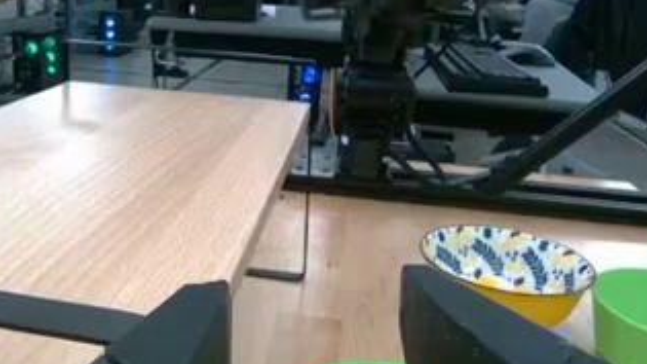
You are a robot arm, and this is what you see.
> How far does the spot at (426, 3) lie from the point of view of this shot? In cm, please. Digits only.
56.5
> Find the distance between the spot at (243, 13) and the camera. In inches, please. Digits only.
44.0
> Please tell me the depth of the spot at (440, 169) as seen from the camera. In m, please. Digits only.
0.789
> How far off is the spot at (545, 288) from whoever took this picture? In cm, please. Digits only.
50.8
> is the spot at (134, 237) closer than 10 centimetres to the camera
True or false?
False
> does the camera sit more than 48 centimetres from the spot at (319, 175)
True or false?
True
